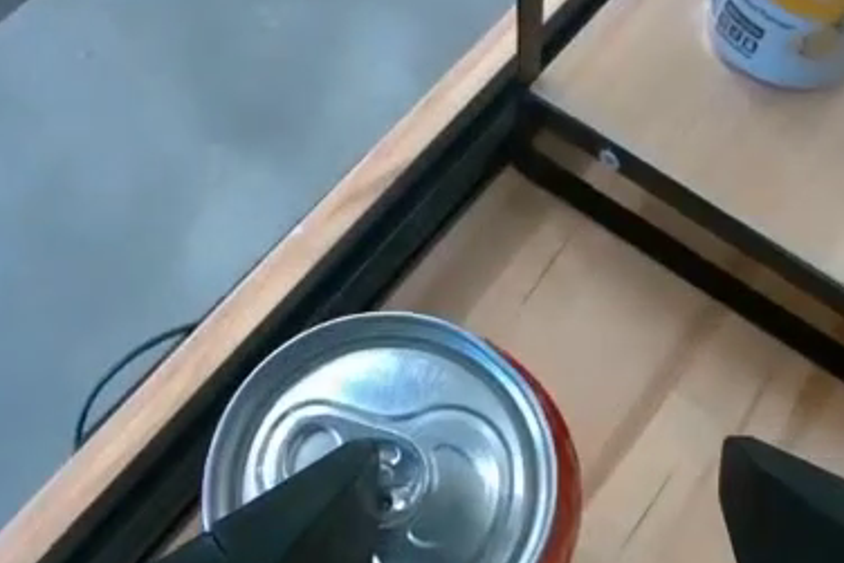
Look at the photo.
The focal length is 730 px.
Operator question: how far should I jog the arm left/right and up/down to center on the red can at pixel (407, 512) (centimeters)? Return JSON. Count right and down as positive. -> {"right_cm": -2.3, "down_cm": 0.6}
